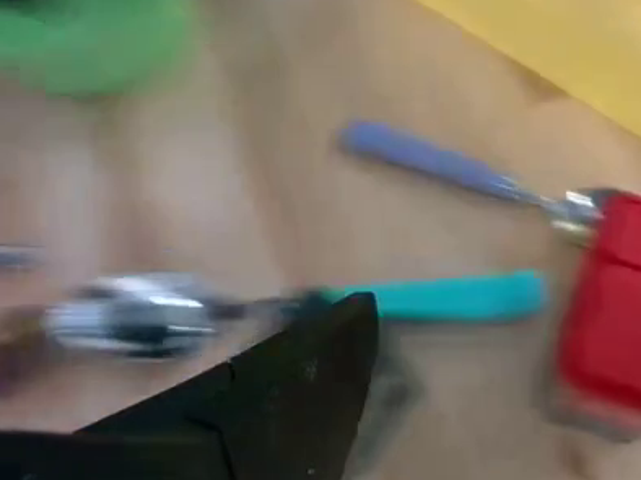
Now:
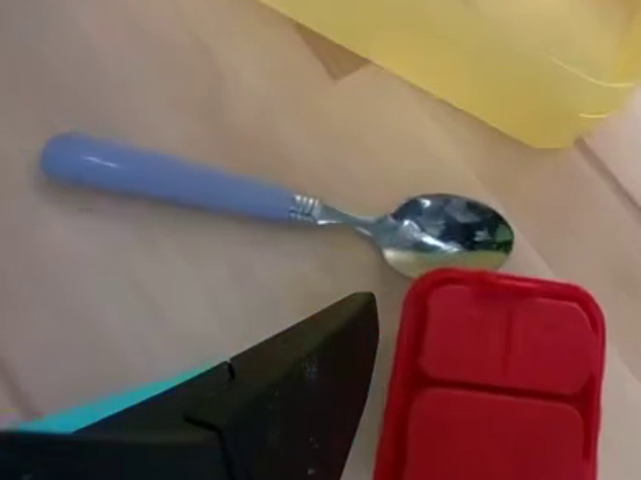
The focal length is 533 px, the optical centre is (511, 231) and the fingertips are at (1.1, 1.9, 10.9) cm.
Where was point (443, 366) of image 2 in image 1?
[626, 254]
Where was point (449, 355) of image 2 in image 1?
[631, 248]
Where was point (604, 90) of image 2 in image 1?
out of view
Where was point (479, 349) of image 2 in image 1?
out of view
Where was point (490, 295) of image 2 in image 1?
out of view
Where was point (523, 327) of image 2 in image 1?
out of view
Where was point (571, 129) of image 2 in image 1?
out of view
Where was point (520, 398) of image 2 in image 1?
out of view
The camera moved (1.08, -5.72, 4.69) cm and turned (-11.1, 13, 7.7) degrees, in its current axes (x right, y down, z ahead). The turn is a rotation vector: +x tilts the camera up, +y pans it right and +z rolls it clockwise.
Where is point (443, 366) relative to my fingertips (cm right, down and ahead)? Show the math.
Same point in image 1: (626, 254)
Lens distortion: small
Without the rotation = (626, 254) rotated by (11.1, -13, -7.7) degrees = (499, 143)
Disparity in y = 143 - 366 = -223 px
Pixels from centre = 143 - 231 = -88 px
Depth = (focal length * move down - pixels from centre * move ahead) / disparity = (533 * (-5.72) - (-88) * 4.69) / (-223) = (-3048.76 - (-412.72)) / (-223) = -2636.04 / (-223) = 11.8 cm
Right of the camera = (x - centre x) * depth / focal length = (443 - 511) * 11.8 / 533 = -1.5 cm
Down from the camera = (y - centre y) * depth / focal length = (366 - 231) * 11.8 / 533 = 3.0 cm
From the fingertips = (right, down, depth) - fingertips = (-1.5, 3.0, 11.8) - (1.1, 1.9, 10.9) = (-2.6, 1.1, 0.9) cm
Between the fingers? maybe
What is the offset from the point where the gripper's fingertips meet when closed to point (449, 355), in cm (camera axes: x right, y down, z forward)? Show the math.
Same point in image 1: (631, 248)
Lens distortion: small
Without the rotation = (631, 248) rotated by (11.1, -13, -7.7) degrees = (503, 137)
Disparity in y = 137 - 355 = -218 px
Pixels from centre = 137 - 231 = -94 px
Depth = (focal length * move down - pixels from centre * move ahead) / disparity = (533 * (-5.72) - (-94) * 4.69) / (-218) = (-3048.76 - (-440.86)) / (-218) = -2607.9 / (-218) = 12.0 cm
Right of the camera = (x - centre x) * depth / focal length = (449 - 511) * 12.0 / 533 = -1.4 cm
Down from the camera = (y - centre y) * depth / focal length = (355 - 231) * 12.0 / 533 = 2.8 cm
From the fingertips = (right, down, depth) - fingertips = (-1.4, 2.8, 12.0) - (1.1, 1.9, 10.9) = (-2.5, 0.9, 1.1) cm
Between the fingers? maybe
